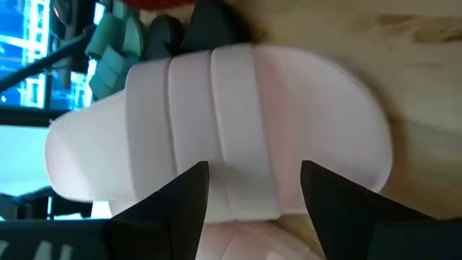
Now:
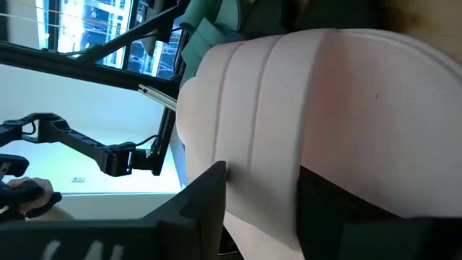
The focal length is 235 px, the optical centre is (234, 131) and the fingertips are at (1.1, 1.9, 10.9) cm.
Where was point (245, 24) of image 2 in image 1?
[146, 50]
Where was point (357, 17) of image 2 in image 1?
[223, 35]
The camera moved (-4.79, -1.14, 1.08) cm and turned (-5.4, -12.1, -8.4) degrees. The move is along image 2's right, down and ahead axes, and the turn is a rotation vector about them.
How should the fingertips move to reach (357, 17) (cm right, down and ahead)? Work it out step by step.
Match in image 1: (223, 35)
Lens distortion: small
Corrected for the turn = (223, 35) rotated by (5.4, 12.1, 8.4) degrees = (290, 9)
Shift in x = 290 - 357 = -67 px
Pixels from centre = 290 - 234 = 56 px
Depth = (focal length * move right - pixels from centre * move ahead) / shift = (235 * (-4.79) - 56 * 1.08) / (-67) = (-1125.65 - 60.48) / (-67) = -1186.13 / (-67) = 17.7 cm
Right of the camera: about 9.4 cm
Down from the camera: about -8.7 cm
From the fingertips = (right, down, depth) - fingertips = (9.4, -8.7, 17.7) - (1.1, 1.9, 10.9) = (8.3, -10.6, 6.8) cm
Between the fingers? no
